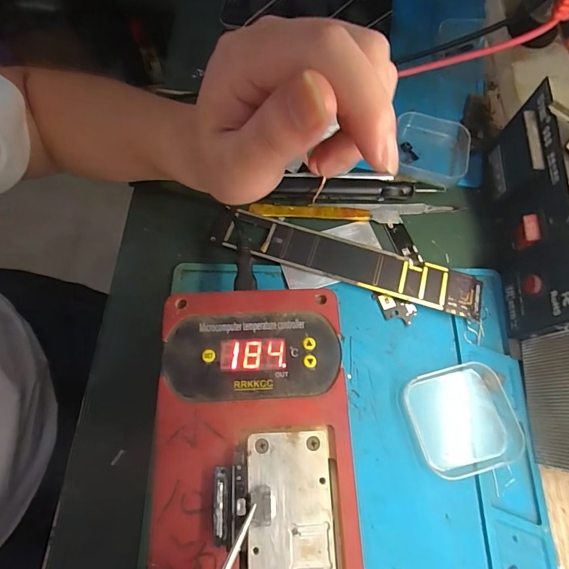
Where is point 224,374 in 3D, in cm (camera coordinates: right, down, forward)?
(-3.3, 4.9, 20.9)

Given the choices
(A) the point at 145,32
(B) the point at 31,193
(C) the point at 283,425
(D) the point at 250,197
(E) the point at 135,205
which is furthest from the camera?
(A) the point at 145,32

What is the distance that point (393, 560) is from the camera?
9.13 inches

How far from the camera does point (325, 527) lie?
184 mm

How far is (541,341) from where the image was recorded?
0.248 metres

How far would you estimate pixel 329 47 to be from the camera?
0.389ft

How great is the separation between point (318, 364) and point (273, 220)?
5.31 inches

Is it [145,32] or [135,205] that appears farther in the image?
[145,32]

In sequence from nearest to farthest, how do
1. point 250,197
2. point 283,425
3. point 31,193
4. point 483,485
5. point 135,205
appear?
point 250,197, point 283,425, point 483,485, point 135,205, point 31,193

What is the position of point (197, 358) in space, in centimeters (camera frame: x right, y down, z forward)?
(-4.8, 4.1, 21.2)

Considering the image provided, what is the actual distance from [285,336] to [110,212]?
106.6cm

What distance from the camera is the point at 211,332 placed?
216 mm

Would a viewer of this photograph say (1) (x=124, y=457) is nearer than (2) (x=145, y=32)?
Yes

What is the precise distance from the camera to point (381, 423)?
25.7 centimetres

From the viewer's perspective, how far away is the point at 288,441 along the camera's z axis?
0.195 m

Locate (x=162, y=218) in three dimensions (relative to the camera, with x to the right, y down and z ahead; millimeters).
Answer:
(-95, -52, 295)

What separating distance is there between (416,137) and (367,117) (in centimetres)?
24.3

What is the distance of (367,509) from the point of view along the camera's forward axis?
24.1cm

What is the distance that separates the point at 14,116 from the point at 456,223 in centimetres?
34.5

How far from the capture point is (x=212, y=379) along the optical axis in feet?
0.682

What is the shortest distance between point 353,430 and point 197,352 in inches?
4.69

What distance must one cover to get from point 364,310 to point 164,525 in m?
0.179
